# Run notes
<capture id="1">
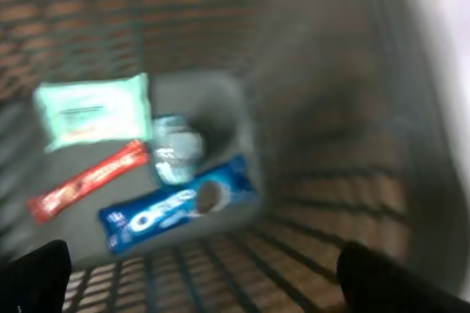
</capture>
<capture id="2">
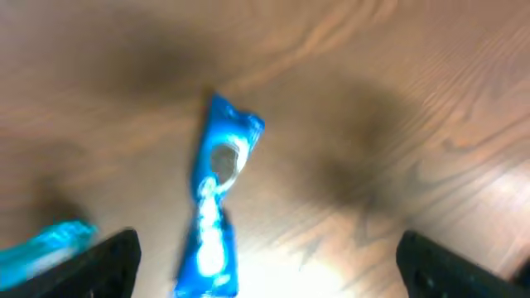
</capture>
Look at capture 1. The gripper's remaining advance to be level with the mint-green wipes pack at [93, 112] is 11 inches.
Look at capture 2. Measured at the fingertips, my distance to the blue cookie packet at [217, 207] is 6 inches.
